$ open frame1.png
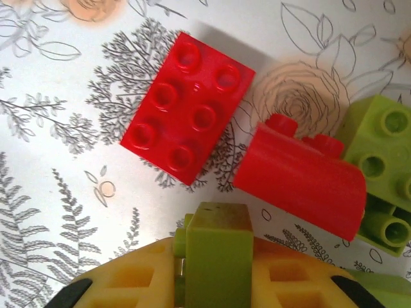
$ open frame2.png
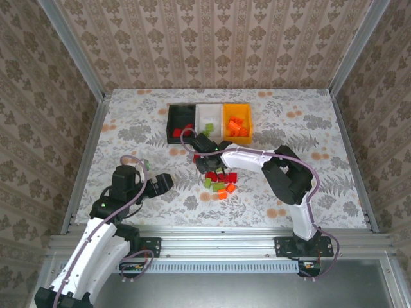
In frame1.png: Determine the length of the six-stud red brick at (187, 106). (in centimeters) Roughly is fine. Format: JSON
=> {"estimate_cm": 5}
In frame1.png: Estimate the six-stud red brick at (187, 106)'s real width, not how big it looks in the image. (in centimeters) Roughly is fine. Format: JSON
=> {"estimate_cm": 3}
